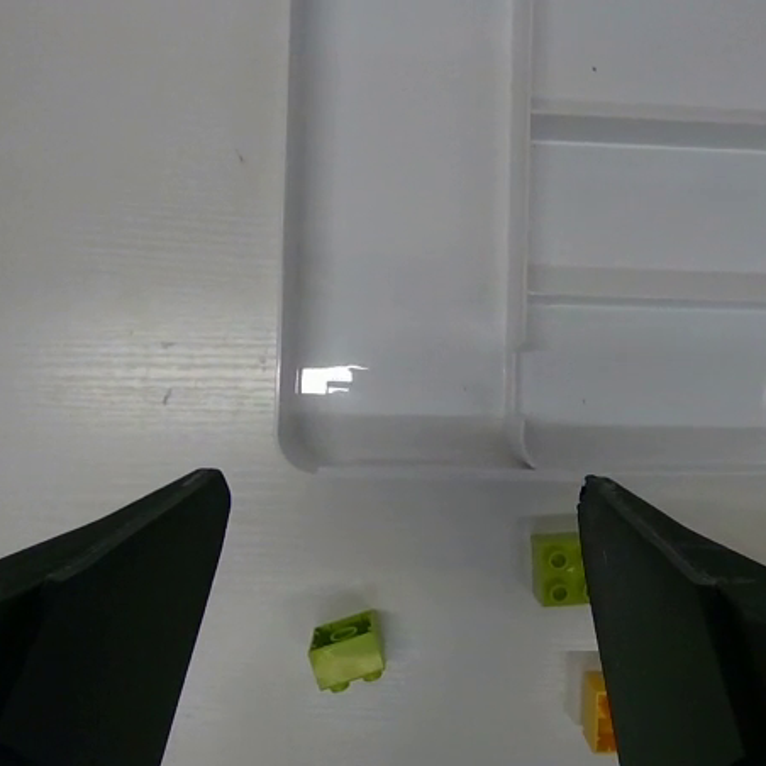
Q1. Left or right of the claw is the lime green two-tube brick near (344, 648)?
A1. left

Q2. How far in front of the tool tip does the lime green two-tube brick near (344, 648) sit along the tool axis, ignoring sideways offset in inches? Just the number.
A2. 1.1

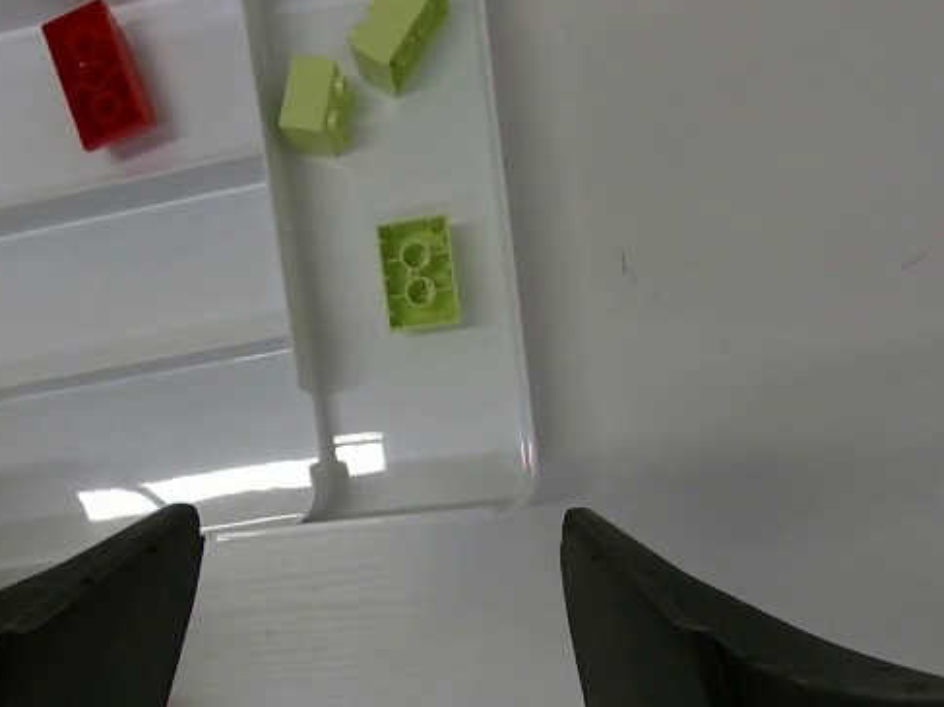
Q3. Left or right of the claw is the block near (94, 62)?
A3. left

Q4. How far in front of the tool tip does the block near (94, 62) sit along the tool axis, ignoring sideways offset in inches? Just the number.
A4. 10.4

